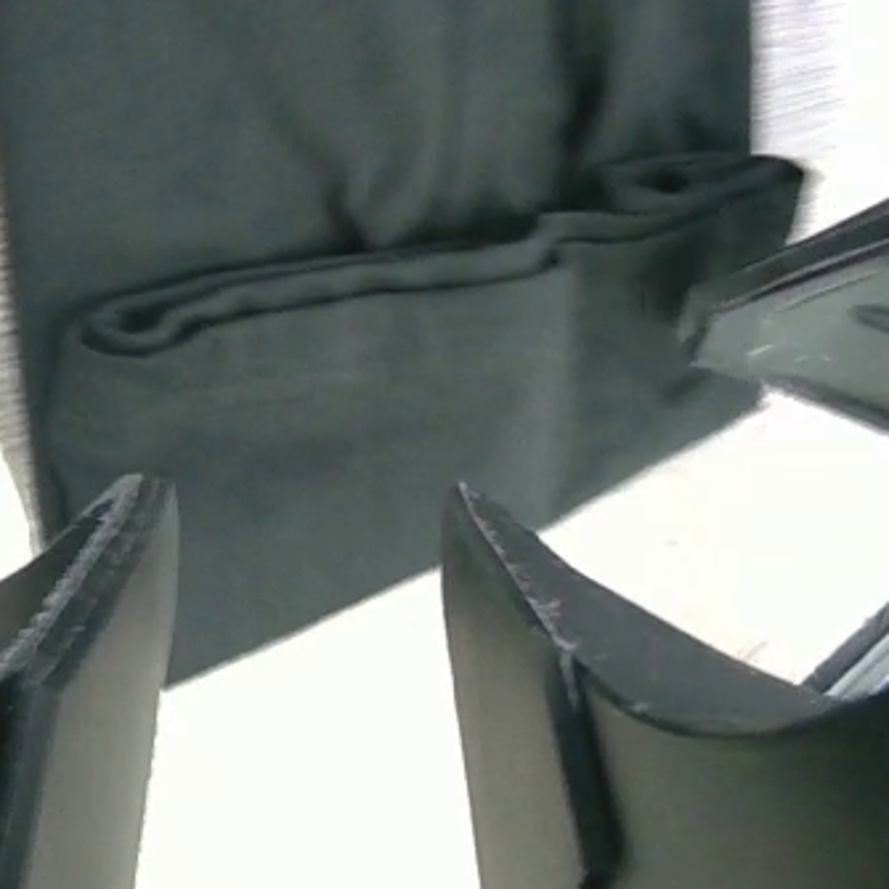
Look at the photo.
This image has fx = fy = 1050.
is the black cloth at (359, 19) left of the jaws
Yes or no? -> no
What depth does the camera see the black cloth at (359, 19) at in centimetres? -> 21.8 cm
